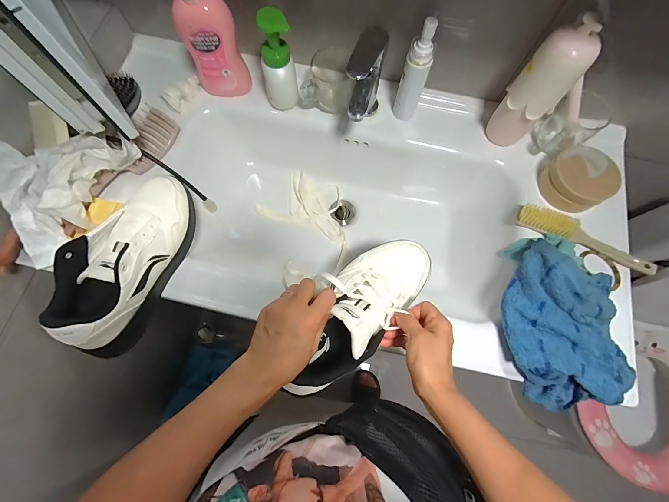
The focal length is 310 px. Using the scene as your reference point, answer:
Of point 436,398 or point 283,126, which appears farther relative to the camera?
point 283,126

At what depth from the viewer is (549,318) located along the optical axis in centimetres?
44.2

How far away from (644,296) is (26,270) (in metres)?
1.585

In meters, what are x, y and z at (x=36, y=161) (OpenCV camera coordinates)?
(-0.457, -0.137, 0.470)

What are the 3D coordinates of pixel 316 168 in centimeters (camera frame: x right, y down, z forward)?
(-4.0, -18.6, 68.7)

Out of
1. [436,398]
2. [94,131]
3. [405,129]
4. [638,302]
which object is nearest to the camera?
[436,398]

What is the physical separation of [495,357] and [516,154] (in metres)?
0.371

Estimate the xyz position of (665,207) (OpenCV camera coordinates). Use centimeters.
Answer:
(76.3, -10.1, 70.5)

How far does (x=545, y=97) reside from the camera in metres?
0.464

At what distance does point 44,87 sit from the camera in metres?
0.380

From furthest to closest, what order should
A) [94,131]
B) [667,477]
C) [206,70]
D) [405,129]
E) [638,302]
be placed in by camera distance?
[638,302] → [667,477] → [405,129] → [206,70] → [94,131]

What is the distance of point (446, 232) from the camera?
0.637 meters

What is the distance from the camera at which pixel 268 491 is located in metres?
0.267

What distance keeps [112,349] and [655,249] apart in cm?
111.0

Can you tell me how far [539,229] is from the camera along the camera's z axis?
20.62 inches

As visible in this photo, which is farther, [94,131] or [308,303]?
[94,131]

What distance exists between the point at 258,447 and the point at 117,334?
0.240m

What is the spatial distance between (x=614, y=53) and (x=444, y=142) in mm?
279

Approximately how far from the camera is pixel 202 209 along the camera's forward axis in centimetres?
60.9

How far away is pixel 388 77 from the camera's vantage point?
0.620 metres

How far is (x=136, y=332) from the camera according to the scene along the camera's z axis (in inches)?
17.19

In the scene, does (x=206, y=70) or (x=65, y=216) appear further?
(x=206, y=70)

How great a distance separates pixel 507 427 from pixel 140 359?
1.365m
